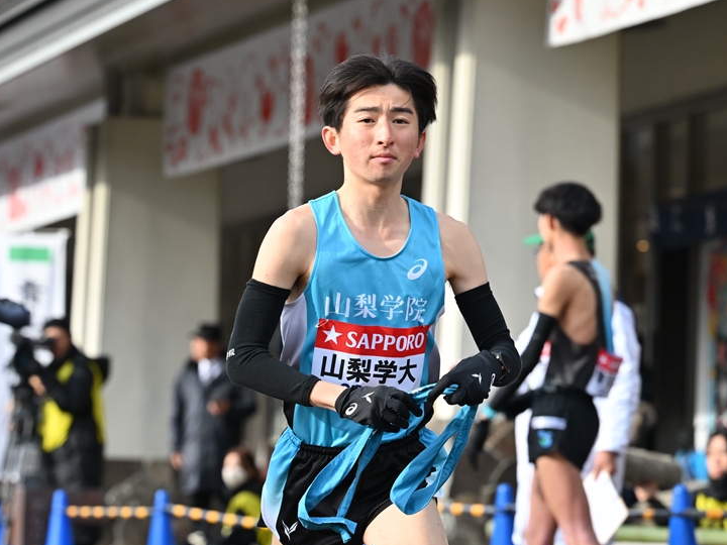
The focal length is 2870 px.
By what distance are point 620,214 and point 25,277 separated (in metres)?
6.83

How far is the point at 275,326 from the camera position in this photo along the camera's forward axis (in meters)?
7.14

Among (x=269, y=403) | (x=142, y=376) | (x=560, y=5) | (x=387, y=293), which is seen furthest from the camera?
(x=269, y=403)

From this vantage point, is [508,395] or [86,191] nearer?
[508,395]

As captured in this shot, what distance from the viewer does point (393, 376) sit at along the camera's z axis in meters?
7.32

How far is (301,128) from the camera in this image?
77.4ft

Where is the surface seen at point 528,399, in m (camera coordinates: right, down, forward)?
(0.71, 0.54, 12.29)

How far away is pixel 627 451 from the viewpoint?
736 inches

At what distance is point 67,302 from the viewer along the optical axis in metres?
41.7

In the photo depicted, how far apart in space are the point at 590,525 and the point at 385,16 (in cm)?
994

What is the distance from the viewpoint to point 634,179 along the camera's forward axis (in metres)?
28.3

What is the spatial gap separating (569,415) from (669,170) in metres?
15.8

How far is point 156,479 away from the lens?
28704mm

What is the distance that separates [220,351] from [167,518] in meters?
5.45

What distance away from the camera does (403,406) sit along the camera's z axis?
639 centimetres

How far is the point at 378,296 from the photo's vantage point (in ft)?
23.6

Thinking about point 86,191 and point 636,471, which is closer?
point 636,471

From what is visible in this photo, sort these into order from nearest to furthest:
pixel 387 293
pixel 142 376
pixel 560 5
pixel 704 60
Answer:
pixel 387 293 < pixel 560 5 < pixel 704 60 < pixel 142 376

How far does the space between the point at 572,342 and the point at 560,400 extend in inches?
9.6

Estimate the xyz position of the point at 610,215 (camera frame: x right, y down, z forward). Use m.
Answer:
(1.67, -0.39, 19.44)

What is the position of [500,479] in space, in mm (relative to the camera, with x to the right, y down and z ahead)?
(883, 1338, 18529)

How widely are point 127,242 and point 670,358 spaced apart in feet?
21.1

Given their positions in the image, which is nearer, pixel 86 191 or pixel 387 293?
pixel 387 293
